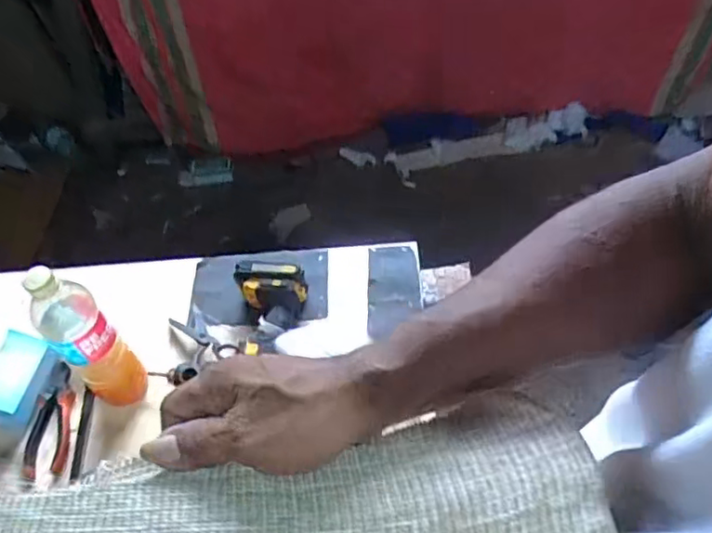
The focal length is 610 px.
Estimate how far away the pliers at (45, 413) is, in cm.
87.8
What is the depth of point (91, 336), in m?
0.776
